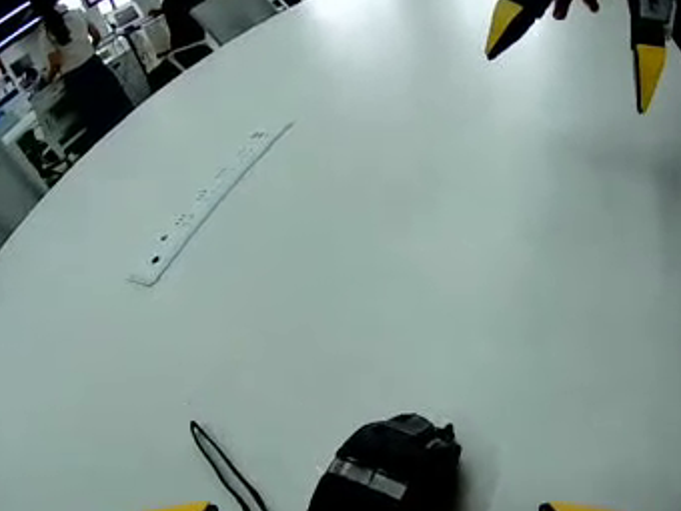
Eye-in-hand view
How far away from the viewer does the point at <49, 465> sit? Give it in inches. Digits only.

11.5

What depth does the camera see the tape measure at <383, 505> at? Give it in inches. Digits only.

5.4

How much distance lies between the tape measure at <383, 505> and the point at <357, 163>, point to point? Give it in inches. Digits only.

14.6

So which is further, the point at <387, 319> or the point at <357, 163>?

point at <357, 163>

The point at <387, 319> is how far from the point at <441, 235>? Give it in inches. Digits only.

3.6

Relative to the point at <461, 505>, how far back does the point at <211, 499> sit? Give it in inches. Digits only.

1.7

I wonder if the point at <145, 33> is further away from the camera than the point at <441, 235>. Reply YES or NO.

YES

